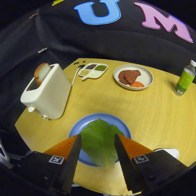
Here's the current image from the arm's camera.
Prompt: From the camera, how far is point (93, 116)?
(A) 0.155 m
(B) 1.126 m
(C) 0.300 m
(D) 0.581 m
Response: (C) 0.300 m

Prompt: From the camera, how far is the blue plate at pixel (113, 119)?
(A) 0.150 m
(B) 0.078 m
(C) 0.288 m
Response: (C) 0.288 m

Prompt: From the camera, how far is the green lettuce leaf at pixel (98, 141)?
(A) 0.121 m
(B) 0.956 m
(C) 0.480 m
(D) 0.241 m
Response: (D) 0.241 m

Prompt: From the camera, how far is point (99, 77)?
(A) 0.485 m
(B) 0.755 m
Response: (A) 0.485 m

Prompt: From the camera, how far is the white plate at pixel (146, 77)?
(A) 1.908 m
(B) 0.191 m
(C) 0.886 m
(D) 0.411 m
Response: (D) 0.411 m

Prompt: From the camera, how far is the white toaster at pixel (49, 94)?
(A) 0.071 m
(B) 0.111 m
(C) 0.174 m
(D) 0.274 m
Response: (D) 0.274 m

